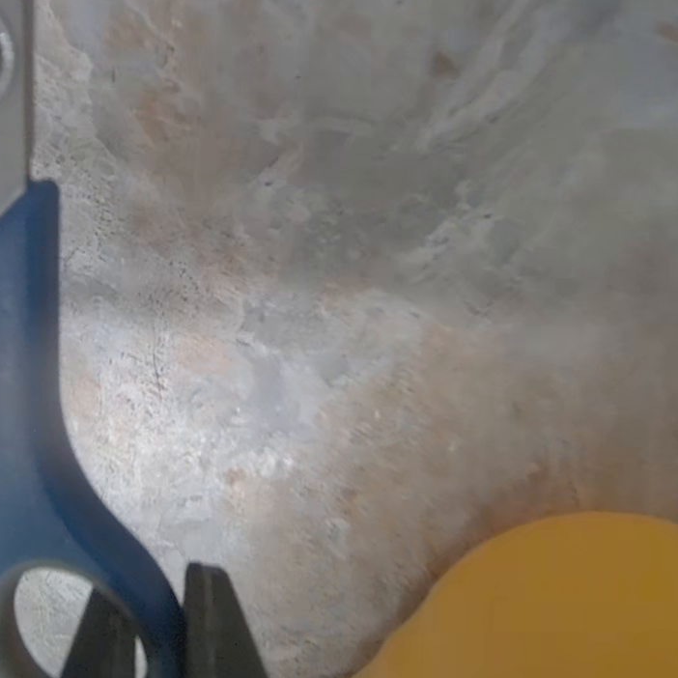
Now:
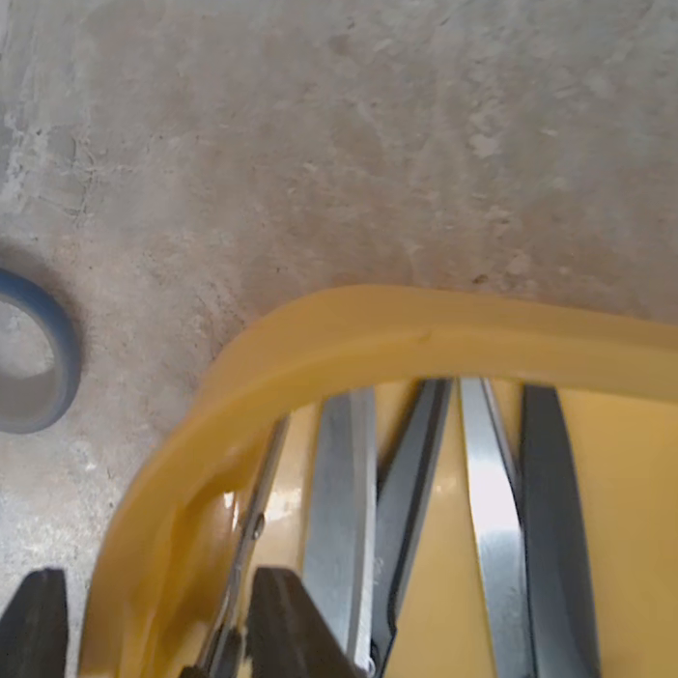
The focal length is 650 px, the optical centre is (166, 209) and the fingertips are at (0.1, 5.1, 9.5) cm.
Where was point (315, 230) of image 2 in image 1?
out of view
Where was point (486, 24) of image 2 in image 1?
out of view
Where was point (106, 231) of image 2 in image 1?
[494, 343]
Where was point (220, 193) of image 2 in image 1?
[632, 367]
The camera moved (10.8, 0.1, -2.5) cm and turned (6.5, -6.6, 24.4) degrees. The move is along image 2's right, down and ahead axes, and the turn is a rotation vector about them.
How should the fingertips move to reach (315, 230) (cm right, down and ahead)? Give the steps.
In image 1: out of view, so can't triangulate
Depth by eye ≈ 14.6 cm
Right of the camera = (x - centre x) * depth / focal length = (315 - 166) * 14.6 / 650 = 3.3 cm
Down from the camera = (y - centre y) * depth / focal length = (230 - 209) * 14.6 / 650 = 0.5 cm
Offset = (right, down, depth) - fingertips = (3.3, 0.5, 14.6) - (0.1, 5.1, 9.5) = (3.2, -4.6, 5.1) cm
Between the fingers? no
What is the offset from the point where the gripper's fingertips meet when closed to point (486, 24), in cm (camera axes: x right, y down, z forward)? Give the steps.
In image 1: out of view, so can't triangulate
Depth by eye ≈ 13.3 cm
Right of the camera ≈ 6.6 cm
Down from the camera ≈ -3.5 cm
Offset = (right, down, depth) - fingertips = (6.6, -3.5, 13.3) - (0.1, 5.1, 9.5) = (6.5, -8.6, 3.8) cm
Between the fingers? no
